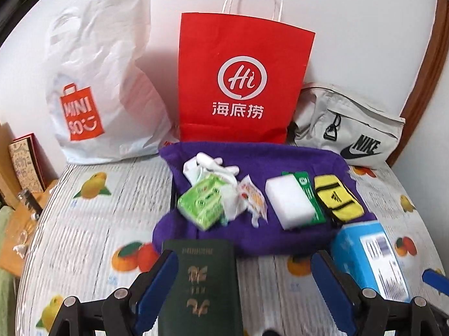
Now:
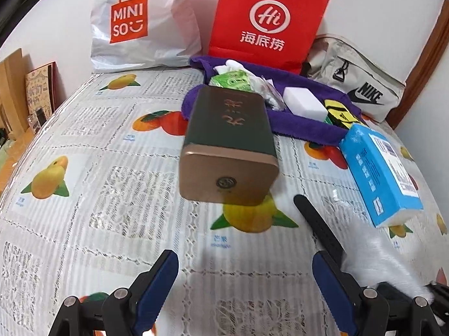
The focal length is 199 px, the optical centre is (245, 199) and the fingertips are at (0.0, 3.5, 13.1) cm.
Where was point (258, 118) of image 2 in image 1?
[225, 295]
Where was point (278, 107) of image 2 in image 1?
[258, 213]
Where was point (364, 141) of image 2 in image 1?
[353, 252]
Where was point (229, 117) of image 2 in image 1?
[195, 302]
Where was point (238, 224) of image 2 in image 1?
out of view
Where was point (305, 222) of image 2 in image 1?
out of view
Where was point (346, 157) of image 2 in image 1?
[334, 260]
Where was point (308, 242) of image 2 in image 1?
out of view
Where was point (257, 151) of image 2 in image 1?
out of view
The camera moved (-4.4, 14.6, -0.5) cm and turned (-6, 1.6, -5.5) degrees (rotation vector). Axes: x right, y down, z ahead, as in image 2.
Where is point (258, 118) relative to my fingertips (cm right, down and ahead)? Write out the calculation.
In image 1: (225, 295)
Lens distortion: too large to triangulate
Depth ~ 18.1 cm
Right of the camera ~ 1.2 cm
Down from the camera ~ -7.8 cm
Offset = (right, down, depth) - fingertips = (1.2, -7.8, 18.1) - (0.0, 3.5, 13.1) = (1.2, -11.3, 5.0) cm
Between the fingers? no
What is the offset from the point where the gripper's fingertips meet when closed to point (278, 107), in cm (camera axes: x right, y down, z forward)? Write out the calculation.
In image 1: (258, 213)
Lens distortion: too large to triangulate
Depth ~ 29.8 cm
Right of the camera ~ 5.4 cm
Down from the camera ~ -15.0 cm
Offset = (right, down, depth) - fingertips = (5.4, -15.0, 29.8) - (0.0, 3.5, 13.1) = (5.4, -18.5, 16.7) cm
Between the fingers? no
